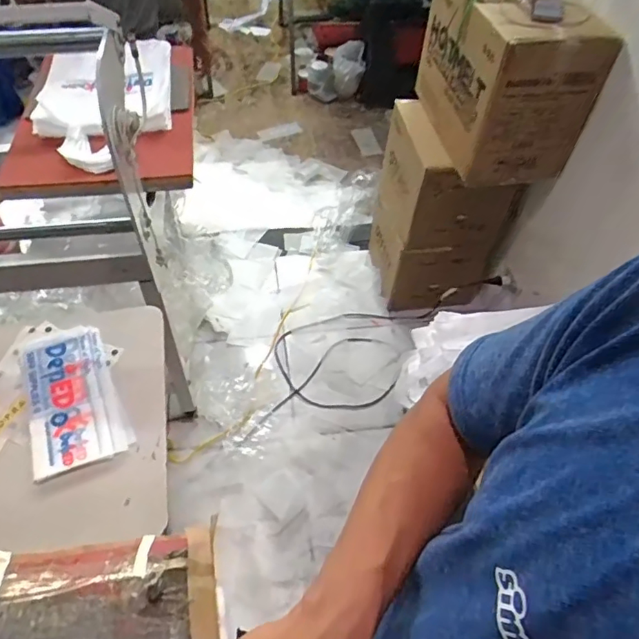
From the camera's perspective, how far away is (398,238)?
180.1 centimetres

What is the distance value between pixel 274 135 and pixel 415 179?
3.453 ft

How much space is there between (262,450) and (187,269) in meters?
0.579

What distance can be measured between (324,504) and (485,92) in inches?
44.47

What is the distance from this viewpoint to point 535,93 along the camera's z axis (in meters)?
1.216

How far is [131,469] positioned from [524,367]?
56.6 centimetres

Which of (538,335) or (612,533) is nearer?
(612,533)

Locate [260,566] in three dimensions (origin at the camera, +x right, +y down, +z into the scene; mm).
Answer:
(-149, 622, 1303)

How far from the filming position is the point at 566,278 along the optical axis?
60.09 inches

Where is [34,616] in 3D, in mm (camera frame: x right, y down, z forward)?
(-260, 270, 461)

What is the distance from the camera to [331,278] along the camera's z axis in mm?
1952

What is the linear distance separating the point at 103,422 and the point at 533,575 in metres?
0.653

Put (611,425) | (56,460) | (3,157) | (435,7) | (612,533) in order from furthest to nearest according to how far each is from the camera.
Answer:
(435,7) > (3,157) > (56,460) > (611,425) > (612,533)

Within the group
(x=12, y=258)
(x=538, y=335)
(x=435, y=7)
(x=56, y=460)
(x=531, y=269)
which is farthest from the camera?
(x=531, y=269)

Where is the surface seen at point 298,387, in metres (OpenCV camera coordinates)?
(-0.069, 0.216, 1.639)

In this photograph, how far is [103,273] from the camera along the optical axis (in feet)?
3.446

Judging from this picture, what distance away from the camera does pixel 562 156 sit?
1375mm

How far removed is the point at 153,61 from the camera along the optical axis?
130.9 cm

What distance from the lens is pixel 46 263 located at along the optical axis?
40.14 inches

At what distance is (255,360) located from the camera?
1.706 metres

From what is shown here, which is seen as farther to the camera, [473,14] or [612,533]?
[473,14]

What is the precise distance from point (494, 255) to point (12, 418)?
1.440 meters

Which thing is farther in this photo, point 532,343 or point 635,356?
point 532,343
